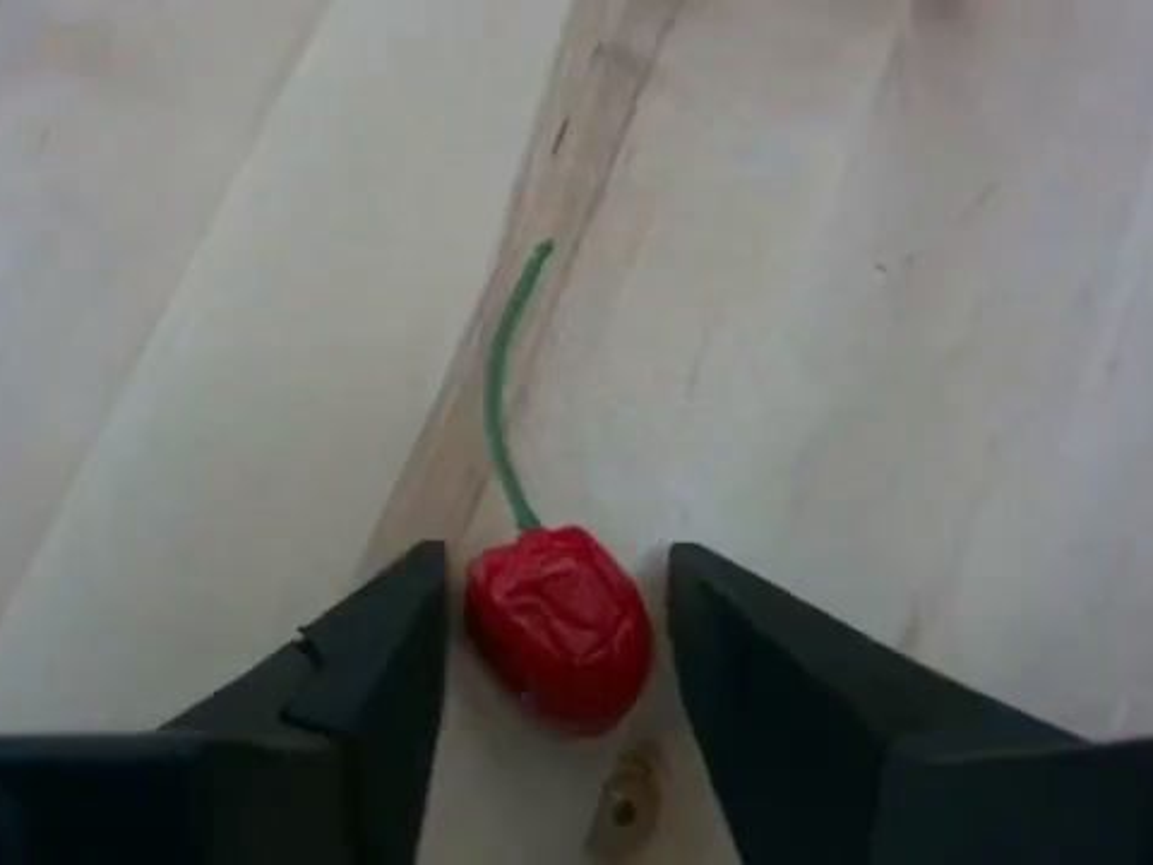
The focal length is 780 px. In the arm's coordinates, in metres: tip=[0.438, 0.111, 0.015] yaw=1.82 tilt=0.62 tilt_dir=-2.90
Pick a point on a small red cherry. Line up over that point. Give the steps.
Small red cherry: at (553, 630)
Spot straight below the gripper: (561, 575)
Gap right in the image: about -0.002 m
Gap up in the image: about -0.008 m
Image right, in the arm's axes = (cos(yaw), sin(yaw)) = (cos(1.82), sin(1.82)) = (-0.247, 0.969)
Image up, in the arm's axes = (-sin(yaw), cos(yaw)) = (-0.969, -0.247)
Move = gap right * image right + gap up * image up = -0.002 * (-0.247, 0.969) + (-0.008) * (-0.969, -0.247) = (0.008, 0.000) m
Target = tip + move = (0.438, 0.111) + (0.008, 0.000) = (0.446, 0.111) m
Distance to move = sqrt(0.008^2 + 0.000^2) = 0.008 m
Lined up already (within 0.02 m)? 0.008 < 0.02, so yes
